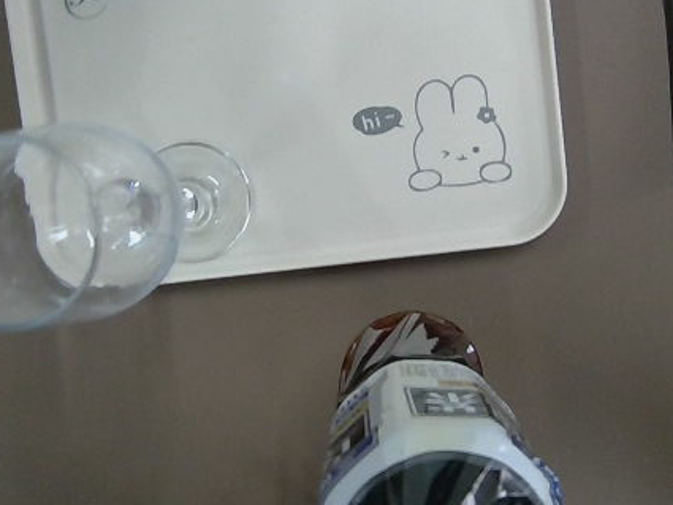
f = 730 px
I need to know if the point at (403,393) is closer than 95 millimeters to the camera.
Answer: no
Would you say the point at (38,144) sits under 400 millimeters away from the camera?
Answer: yes
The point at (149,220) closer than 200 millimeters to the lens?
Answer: no
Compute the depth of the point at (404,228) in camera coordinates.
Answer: Close to 424 millimeters.
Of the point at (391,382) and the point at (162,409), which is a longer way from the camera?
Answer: The point at (162,409) is the more distant one.
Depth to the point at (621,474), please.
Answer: The camera is 431 millimeters from the point at (621,474).
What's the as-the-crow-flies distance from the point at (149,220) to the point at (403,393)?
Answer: It comes to 136 millimeters.
